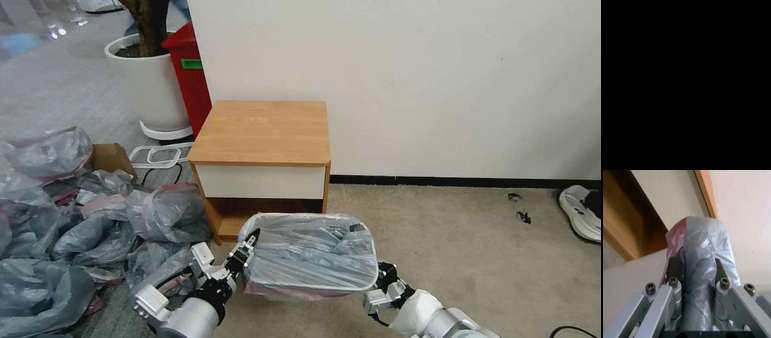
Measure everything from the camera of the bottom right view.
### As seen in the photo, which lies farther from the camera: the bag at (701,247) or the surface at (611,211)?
The surface at (611,211)

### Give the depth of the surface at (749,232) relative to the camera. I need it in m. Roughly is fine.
0.79 m

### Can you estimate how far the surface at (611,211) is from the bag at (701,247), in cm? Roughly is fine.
47 cm

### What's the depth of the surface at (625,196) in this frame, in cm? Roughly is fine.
54 cm

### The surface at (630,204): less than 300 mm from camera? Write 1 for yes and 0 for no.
0

